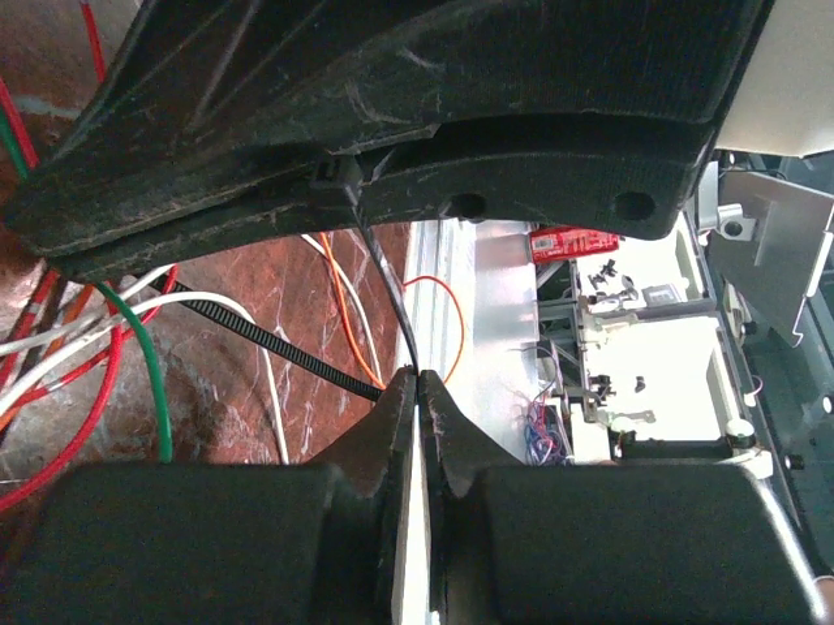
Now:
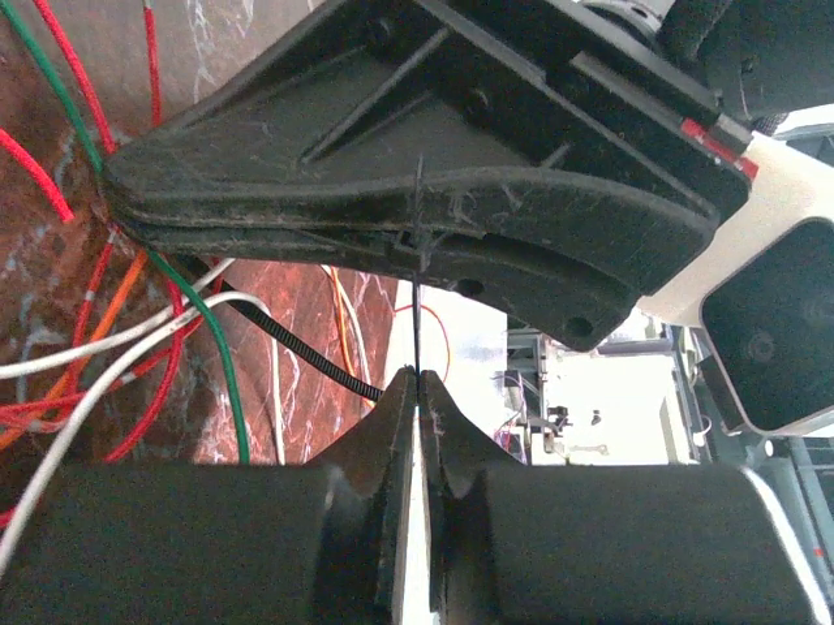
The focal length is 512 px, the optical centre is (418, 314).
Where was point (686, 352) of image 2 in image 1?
[731, 310]
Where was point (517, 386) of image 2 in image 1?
[551, 356]
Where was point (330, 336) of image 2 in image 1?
[328, 313]
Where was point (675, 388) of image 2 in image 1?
[722, 349]
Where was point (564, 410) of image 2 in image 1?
[607, 379]
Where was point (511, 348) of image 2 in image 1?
[545, 320]
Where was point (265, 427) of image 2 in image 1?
[256, 411]
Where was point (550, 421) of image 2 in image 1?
[592, 390]
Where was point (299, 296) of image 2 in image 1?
[287, 272]
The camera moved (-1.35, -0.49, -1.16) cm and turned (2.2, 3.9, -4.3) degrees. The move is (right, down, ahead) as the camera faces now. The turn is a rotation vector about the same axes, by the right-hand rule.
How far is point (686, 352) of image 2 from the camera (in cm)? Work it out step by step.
In image 1: (731, 310)
Lens distortion: small
Without the rotation = (731, 310) rotated by (-2.2, -3.9, 4.3) degrees = (684, 351)
Disparity in x = 684 - 686 = -2 px, too small to triangulate
Depth ≈ 343.8 cm
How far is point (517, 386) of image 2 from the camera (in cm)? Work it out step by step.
In image 1: (551, 356)
Lens distortion: small
Without the rotation = (551, 356) rotated by (-2.2, -3.9, 4.3) degrees = (511, 384)
Disparity in x = 511 - 517 = -6 px, too small to triangulate
Depth ≈ 83.0 cm
